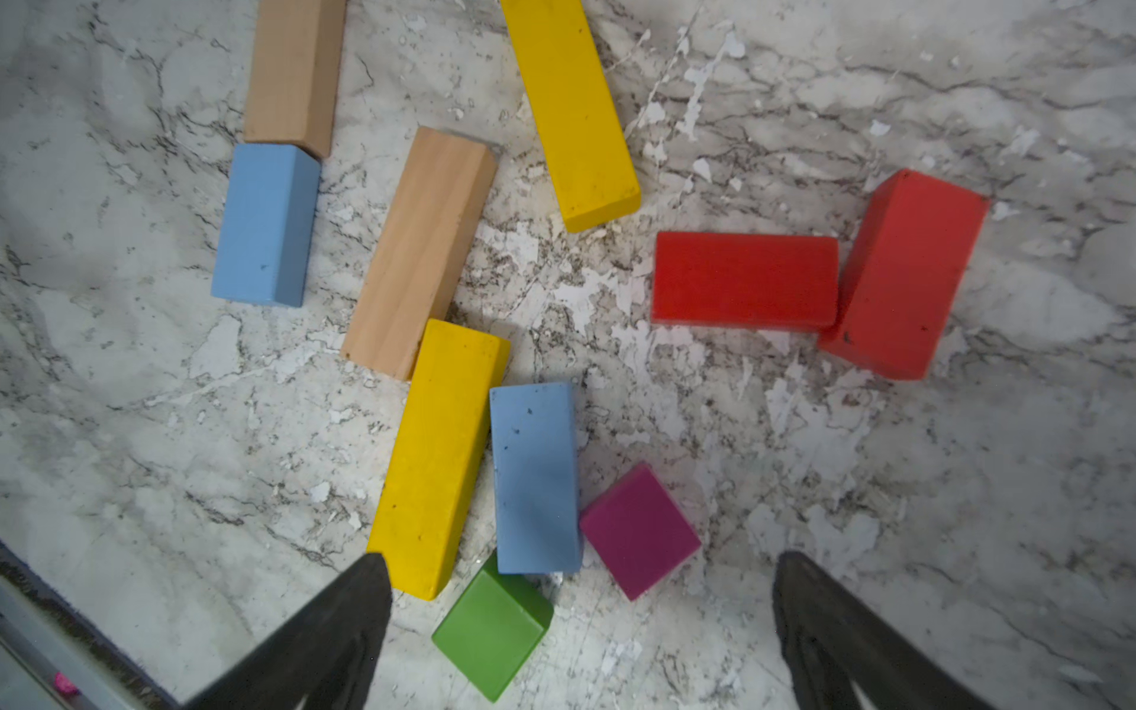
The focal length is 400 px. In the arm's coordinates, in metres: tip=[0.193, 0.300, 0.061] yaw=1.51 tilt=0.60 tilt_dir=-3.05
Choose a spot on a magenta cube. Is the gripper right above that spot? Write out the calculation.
Magenta cube: at (640, 528)
Going straight down, the gripper lands at: (585, 528)
Gap right in the image ≈ 0.018 m
Gap up in the image ≈ 0.001 m
Image right, in the arm's axes = (cos(yaw), sin(yaw)) = (cos(1.51), sin(1.51)) = (0.061, 0.998)
Image up, in the arm's axes = (-sin(yaw), cos(yaw)) = (-0.998, 0.061)
Move = gap right × image right + gap up × image up = 0.018 × (0.061, 0.998) + 0.001 × (-0.998, 0.061) = (0.000, 0.018) m
Target = tip + move = (0.193, 0.300) + (0.000, 0.018) = (0.193, 0.318) m
Distance to move = √(0.000² + 0.018²) = 0.018 m
Lined up (within 0.02 m)? 0.018 < 0.02, so yes
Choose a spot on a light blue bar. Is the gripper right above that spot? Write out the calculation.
Light blue bar: at (264, 223)
Going straight down, the gripper lands at: (585, 528)
Gap right in the image ≈ -0.130 m
Gap up in the image ≈ 0.106 m
Image right, in the arm's axes = (cos(yaw), sin(yaw)) = (cos(1.51), sin(1.51)) = (0.061, 0.998)
Image up, in the arm's axes = (-sin(yaw), cos(yaw)) = (-0.998, 0.061)
Move = gap right × image right + gap up × image up = -0.130 × (0.061, 0.998) + 0.106 × (-0.998, 0.061) = (-0.114, -0.123) m
Target = tip + move = (0.193, 0.300) + (-0.114, -0.123) = (0.079, 0.177) m
Distance to move = √((-0.114)² + (-0.123)²) = 0.168 m
Lined up (within 0.02 m)? 0.168 ≥ 0.02, so no
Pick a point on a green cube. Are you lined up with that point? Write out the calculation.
Green cube: at (492, 631)
Going straight down, the gripper lands at: (585, 528)
Gap right in the image ≈ -0.032 m
Gap up in the image ≈ -0.033 m
Image right, in the arm's axes = (cos(yaw), sin(yaw)) = (cos(1.51), sin(1.51)) = (0.061, 0.998)
Image up, in the arm's axes = (-sin(yaw), cos(yaw)) = (-0.998, 0.061)
Move = gap right × image right + gap up × image up = -0.032 × (0.061, 0.998) + (-0.033) × (-0.998, 0.061) = (0.031, -0.034) m
Target = tip + move = (0.193, 0.300) + (0.031, -0.034) = (0.224, 0.266) m
Distance to move = √(0.031² + (-0.034)²) = 0.046 m
Lined up (within 0.02 m)? 0.046 ≥ 0.02, so no
